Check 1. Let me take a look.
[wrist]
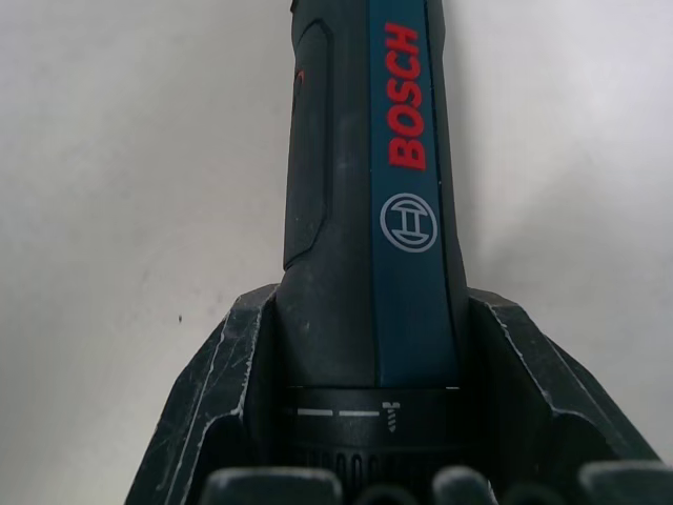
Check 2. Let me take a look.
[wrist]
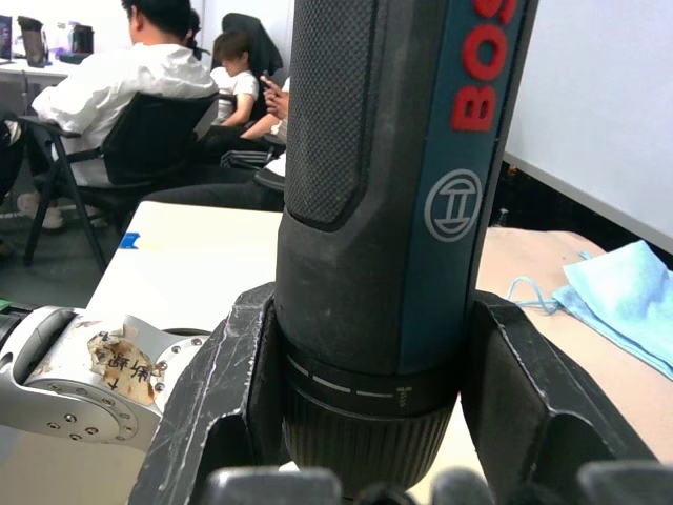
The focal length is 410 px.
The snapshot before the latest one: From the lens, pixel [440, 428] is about 0.068 m away.
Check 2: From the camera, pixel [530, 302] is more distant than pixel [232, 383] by 0.472 m.
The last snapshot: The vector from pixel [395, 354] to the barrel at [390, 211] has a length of 0.024 m.
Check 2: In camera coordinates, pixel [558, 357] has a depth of 0.065 m.
